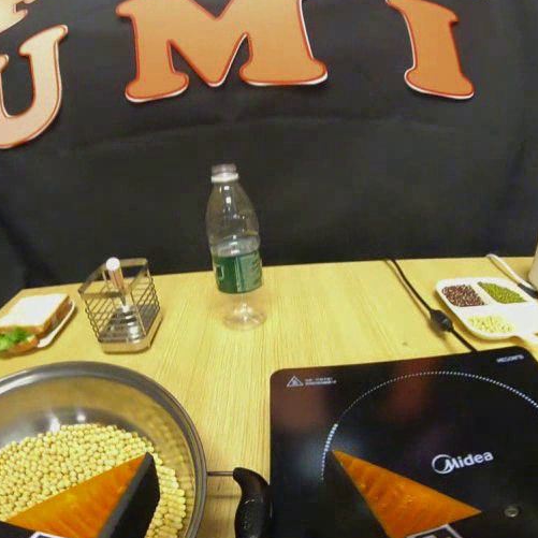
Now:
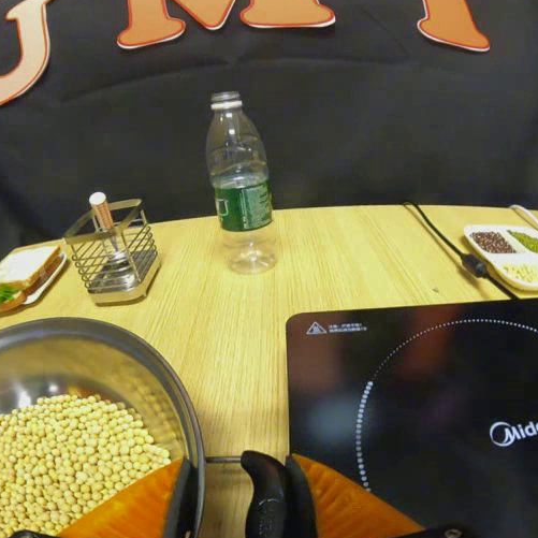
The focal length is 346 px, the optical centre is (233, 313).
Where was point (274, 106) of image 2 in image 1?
[268, 165]
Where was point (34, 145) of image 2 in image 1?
[44, 191]
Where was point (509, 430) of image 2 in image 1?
[449, 460]
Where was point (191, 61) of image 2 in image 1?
[193, 118]
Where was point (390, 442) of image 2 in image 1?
hidden
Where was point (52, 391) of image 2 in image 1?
[78, 419]
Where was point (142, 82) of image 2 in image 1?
[147, 138]
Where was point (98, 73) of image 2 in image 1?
[106, 122]
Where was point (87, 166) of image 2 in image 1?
[94, 216]
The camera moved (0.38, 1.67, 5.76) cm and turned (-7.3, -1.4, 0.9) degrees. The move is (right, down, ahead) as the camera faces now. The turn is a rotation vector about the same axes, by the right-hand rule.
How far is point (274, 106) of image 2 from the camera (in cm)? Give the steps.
Match in image 1: (268, 165)
Lens distortion: too large to triangulate
Depth by eye ≈ 49.9 cm
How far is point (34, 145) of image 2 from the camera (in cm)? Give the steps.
Match in image 1: (44, 191)
Lens distortion: too large to triangulate
Depth by eye ≈ 56.3 cm
